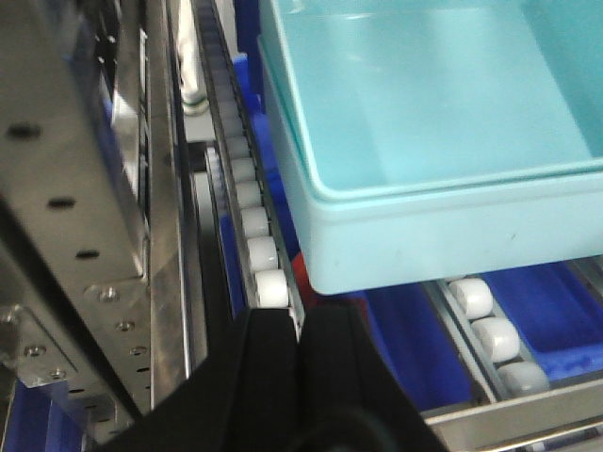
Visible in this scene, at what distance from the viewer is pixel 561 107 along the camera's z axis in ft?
1.409

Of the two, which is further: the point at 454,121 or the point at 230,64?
the point at 230,64

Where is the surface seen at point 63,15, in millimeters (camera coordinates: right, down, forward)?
(-79, -67, 164)

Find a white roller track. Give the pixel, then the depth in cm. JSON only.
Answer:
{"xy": [255, 232], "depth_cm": 39.7}

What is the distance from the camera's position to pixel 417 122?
407 mm

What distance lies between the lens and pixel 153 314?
0.993ft

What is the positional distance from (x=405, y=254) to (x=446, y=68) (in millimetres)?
218

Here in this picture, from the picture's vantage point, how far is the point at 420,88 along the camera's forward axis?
1.387 ft

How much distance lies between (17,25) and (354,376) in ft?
0.455

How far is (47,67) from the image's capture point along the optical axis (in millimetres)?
160

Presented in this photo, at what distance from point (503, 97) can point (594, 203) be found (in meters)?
0.164

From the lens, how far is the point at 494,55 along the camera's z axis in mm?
450

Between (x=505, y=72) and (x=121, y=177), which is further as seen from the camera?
(x=505, y=72)

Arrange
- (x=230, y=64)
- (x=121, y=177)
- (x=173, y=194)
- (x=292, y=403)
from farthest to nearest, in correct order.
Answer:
(x=230, y=64)
(x=173, y=194)
(x=121, y=177)
(x=292, y=403)

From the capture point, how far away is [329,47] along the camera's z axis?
17.46 inches

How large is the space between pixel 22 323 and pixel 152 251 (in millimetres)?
87

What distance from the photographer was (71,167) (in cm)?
20.0

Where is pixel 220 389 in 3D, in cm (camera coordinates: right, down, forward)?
(-1.1, 3.0, 7.6)
